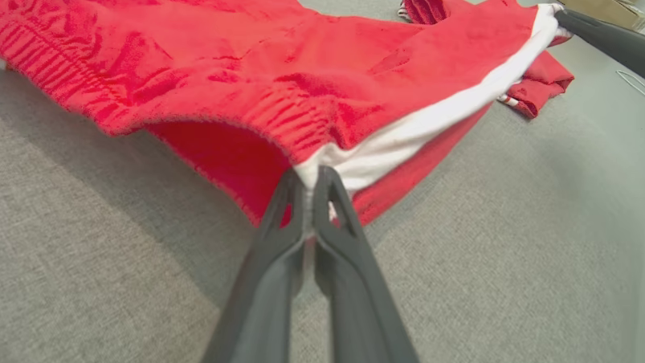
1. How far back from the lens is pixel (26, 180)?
0.143 m
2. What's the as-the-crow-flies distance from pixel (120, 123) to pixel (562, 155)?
0.379 m
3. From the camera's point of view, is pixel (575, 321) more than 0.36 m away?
No
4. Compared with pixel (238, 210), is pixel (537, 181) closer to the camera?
No
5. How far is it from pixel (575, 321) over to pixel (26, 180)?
0.297 m
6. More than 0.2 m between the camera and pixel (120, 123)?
No
